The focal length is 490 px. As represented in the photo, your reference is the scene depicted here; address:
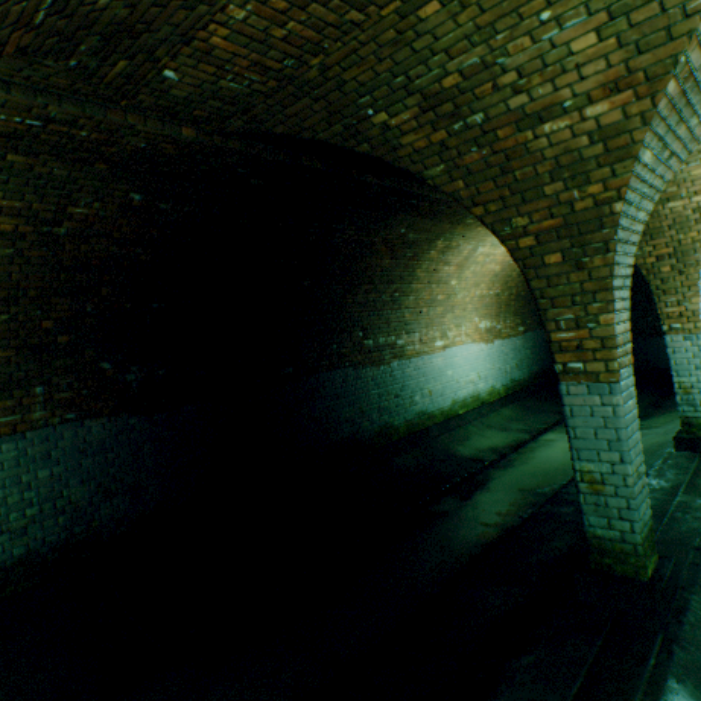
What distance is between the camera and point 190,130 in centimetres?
389

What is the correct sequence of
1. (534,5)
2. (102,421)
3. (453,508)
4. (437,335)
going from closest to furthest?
1. (534,5)
2. (102,421)
3. (453,508)
4. (437,335)

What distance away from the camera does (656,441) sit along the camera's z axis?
9.73 metres

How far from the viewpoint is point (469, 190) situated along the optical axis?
416 centimetres

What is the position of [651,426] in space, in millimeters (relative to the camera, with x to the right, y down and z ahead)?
(6422, 1611, 11324)

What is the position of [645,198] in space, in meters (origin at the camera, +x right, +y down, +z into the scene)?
(2.35, -1.24, 4.14)

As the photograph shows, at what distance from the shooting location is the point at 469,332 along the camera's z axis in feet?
43.0

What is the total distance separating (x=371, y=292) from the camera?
377 inches

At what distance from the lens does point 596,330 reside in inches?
162

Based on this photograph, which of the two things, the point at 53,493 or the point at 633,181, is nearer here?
the point at 633,181

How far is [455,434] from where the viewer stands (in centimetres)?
1156

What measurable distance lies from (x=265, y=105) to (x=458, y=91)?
1472 mm

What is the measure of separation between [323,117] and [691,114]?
8.98ft

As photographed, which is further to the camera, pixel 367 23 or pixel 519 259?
pixel 519 259

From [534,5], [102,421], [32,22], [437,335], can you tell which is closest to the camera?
[32,22]

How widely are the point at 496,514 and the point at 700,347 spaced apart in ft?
13.1

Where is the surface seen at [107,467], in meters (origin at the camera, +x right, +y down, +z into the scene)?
(-2.98, 1.42, 5.71)

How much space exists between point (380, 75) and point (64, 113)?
2.26 meters

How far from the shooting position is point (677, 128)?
149 inches

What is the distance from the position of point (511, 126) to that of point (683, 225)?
5.35 m

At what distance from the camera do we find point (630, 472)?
13.6 feet

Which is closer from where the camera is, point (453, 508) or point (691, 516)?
point (691, 516)

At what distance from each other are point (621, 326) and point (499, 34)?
96.6 inches
